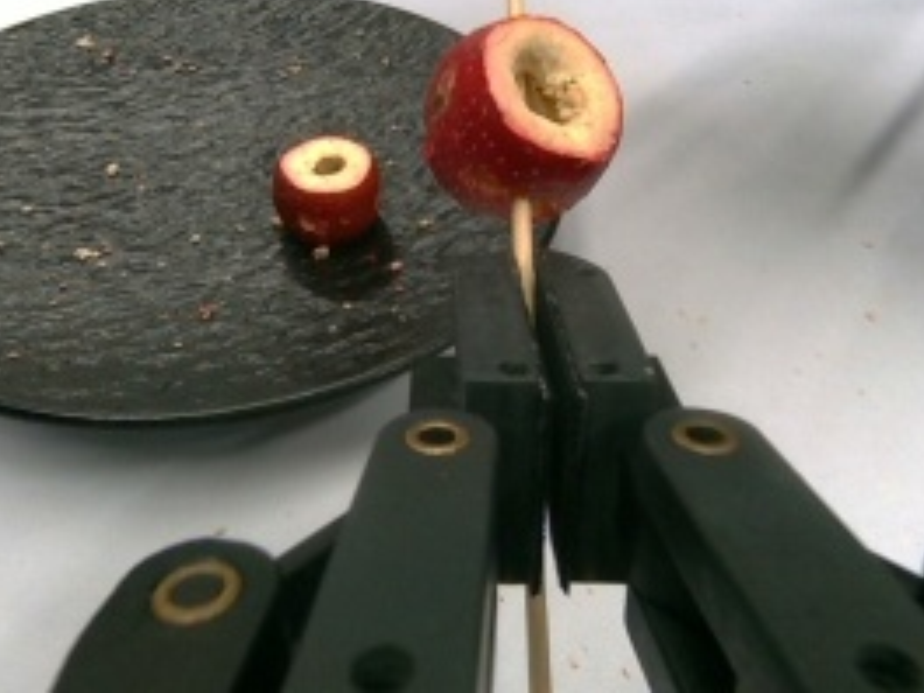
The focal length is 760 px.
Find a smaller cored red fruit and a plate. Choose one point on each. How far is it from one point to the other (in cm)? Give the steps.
Smaller cored red fruit: at (327, 187), depth ≈ 20.5 cm
Plate: at (57, 257), depth ≈ 20.2 cm
Gap in the image plane ≈ 7.4 cm
Depth gap = 20.5 - 20.2 = 0.3 cm
Distance = √(gap in the image plane² + depth gap²) = √(7.4² + 0.3²) = 7.4 cm
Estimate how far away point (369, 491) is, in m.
0.06
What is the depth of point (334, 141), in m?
0.22
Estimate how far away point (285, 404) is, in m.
0.16
